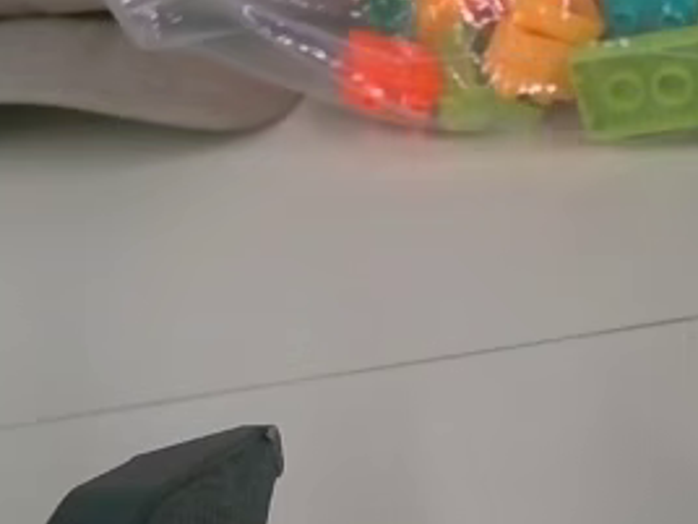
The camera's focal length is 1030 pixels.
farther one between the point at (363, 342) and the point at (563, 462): point at (363, 342)
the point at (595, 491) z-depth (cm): 22
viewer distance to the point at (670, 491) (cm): 22
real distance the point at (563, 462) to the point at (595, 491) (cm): 1
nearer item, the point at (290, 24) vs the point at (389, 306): point at (389, 306)
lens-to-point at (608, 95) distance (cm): 32
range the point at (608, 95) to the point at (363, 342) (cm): 12
